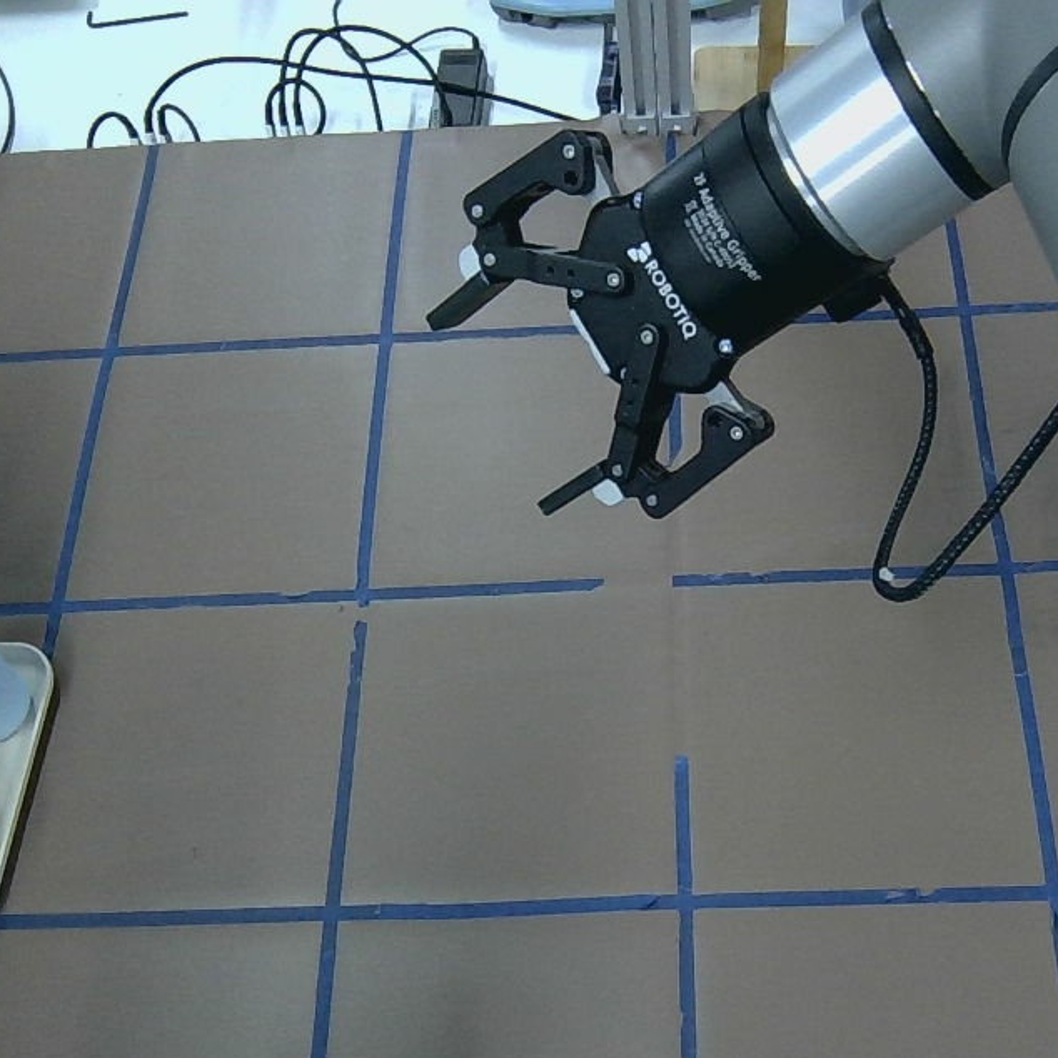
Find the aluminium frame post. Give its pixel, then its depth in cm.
(654, 37), 97.3 cm
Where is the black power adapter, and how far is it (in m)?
(463, 94), 1.185 m
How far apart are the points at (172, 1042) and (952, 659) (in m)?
0.592
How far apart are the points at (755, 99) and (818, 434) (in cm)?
53.8
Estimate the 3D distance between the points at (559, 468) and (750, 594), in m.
0.189
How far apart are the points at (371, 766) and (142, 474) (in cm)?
32.7
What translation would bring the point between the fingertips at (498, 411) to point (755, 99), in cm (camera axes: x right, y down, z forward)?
10.3, -9.2, -10.4
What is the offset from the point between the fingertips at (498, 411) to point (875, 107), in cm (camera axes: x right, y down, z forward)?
13.9, -7.5, -13.6
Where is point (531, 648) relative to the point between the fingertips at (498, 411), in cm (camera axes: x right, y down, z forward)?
-2.3, 11.8, 35.8
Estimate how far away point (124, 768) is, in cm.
84.4
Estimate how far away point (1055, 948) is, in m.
0.763
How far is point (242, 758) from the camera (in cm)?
84.3
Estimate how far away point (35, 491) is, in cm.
94.9
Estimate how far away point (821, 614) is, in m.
0.866
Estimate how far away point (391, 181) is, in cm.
106.5
